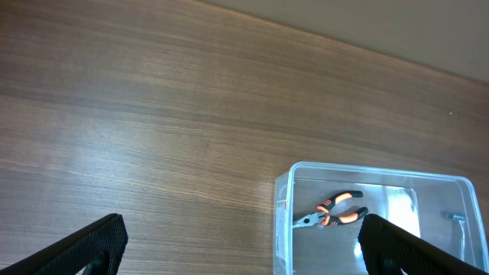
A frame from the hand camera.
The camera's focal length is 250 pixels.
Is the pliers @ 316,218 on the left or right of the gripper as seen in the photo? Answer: right
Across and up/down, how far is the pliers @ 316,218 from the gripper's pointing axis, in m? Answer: 0.119 metres right and 0.231 metres down
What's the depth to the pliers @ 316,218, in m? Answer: 0.415 metres
